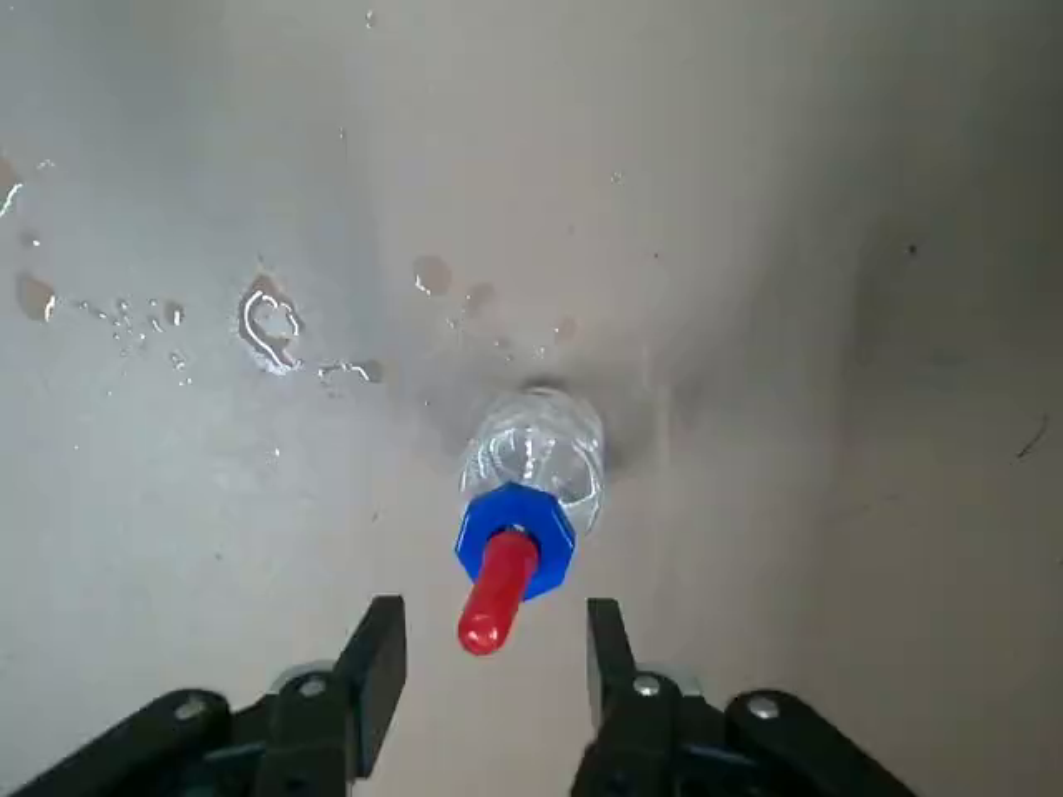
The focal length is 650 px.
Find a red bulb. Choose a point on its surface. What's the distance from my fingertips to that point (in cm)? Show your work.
Where the fingertips would meet: at (498, 626), depth ≈ 15.6 cm
Red bulb: at (510, 555), depth ≈ 18.0 cm
Forward = object depth − fingertip depth = 18.0 − 15.6 = 2.4 cm
Right of the fingertips ≈ 0.2 cm
Down from the fingertips ≈ -1.1 cm
Total distance = √(forward² + right² + down²) = √(2.4² + 0.2² + (-1.1)²) = 2.6 cm
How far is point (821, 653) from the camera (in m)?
0.304
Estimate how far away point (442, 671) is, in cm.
32.8
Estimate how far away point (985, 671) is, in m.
0.297
